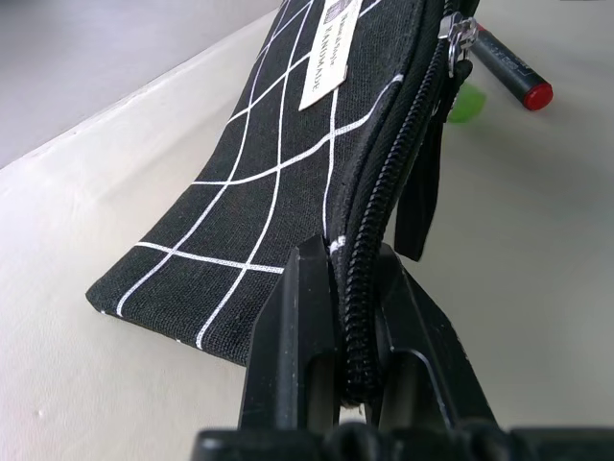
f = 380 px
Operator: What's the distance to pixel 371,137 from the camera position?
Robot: 8.0 cm
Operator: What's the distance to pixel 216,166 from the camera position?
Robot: 18.9 cm
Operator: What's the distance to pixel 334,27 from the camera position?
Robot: 15.2 cm
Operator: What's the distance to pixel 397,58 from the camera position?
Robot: 9.4 cm
